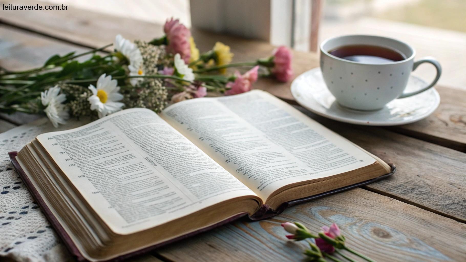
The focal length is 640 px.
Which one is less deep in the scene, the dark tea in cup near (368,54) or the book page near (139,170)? The book page
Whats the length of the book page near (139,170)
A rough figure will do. 19 cm
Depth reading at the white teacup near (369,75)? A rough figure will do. 62 cm
